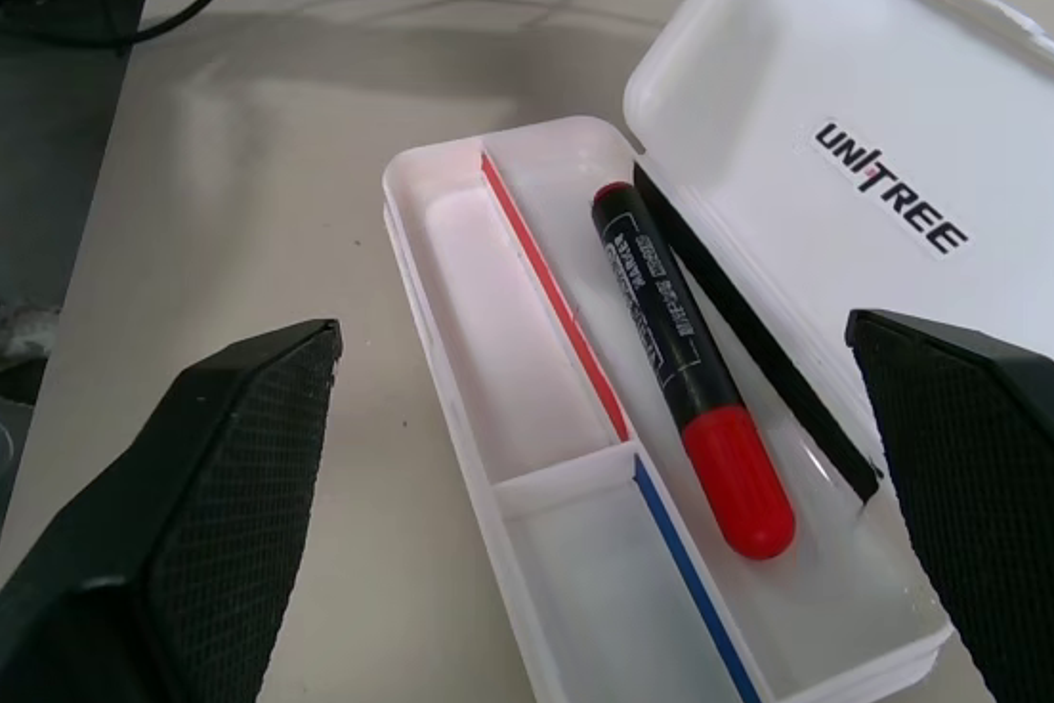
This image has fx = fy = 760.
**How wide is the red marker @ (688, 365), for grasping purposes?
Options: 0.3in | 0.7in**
0.7in

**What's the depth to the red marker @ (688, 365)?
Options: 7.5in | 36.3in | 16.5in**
7.5in

